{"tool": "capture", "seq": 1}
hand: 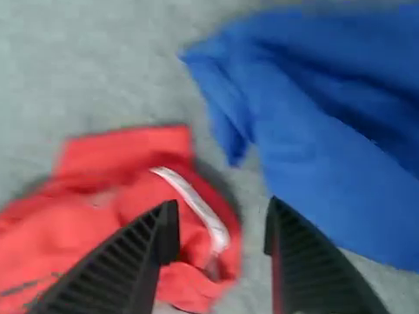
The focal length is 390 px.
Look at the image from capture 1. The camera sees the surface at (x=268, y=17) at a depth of 247 millimeters.
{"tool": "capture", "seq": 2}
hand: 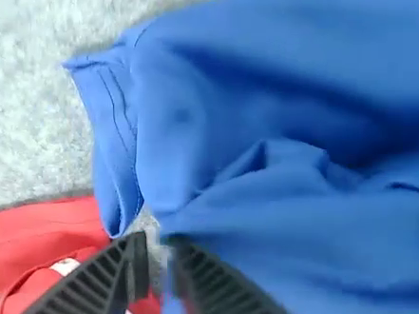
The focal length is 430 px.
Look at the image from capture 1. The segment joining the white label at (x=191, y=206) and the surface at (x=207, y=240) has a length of 23 millimeters.
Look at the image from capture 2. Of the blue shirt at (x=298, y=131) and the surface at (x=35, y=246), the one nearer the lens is the blue shirt at (x=298, y=131).
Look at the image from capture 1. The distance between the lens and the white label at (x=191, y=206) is 239 millimeters.
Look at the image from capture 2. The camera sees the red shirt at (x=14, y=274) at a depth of 214 millimeters.
